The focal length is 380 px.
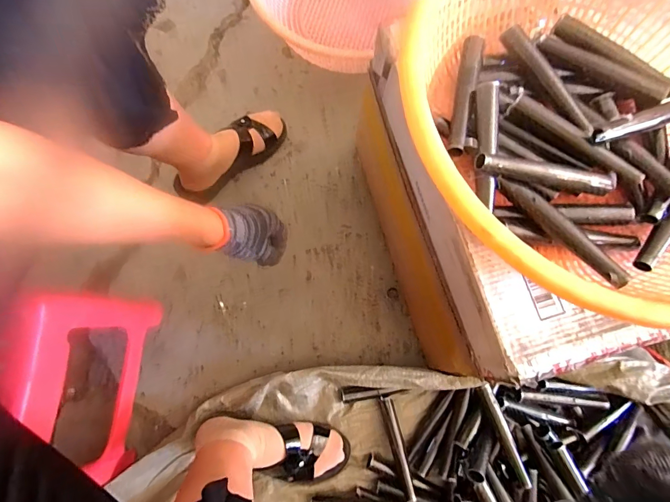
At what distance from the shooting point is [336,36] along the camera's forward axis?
0.811 meters

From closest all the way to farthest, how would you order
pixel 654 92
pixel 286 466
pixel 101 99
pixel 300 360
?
pixel 101 99 < pixel 654 92 < pixel 286 466 < pixel 300 360

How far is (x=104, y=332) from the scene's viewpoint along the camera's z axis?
25.53 inches

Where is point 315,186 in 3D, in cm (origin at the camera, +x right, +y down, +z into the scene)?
(-3.8, -12.5, 72.9)

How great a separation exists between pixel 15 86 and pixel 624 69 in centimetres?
59.0

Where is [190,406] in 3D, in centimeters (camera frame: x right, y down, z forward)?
(-24.1, 25.9, 62.7)

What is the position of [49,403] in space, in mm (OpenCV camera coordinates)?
(-326, 175, 430)

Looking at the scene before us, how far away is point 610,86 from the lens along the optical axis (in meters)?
0.416

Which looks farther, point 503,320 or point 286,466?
point 286,466

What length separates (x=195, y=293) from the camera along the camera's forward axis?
672mm

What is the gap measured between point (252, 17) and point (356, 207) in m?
0.475

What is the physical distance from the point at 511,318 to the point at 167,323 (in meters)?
0.557

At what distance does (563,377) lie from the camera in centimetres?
60.5

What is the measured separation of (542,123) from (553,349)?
237mm

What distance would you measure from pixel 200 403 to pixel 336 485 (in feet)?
0.853

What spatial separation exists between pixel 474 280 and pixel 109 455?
0.570 m

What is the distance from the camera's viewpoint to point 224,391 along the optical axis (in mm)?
634

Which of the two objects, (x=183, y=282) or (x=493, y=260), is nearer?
(x=493, y=260)

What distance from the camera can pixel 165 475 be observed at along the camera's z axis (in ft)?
1.910

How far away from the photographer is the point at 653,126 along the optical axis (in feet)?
1.270

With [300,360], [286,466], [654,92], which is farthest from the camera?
[300,360]

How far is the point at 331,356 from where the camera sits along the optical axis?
65.7cm

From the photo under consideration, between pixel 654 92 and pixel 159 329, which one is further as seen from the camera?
pixel 159 329
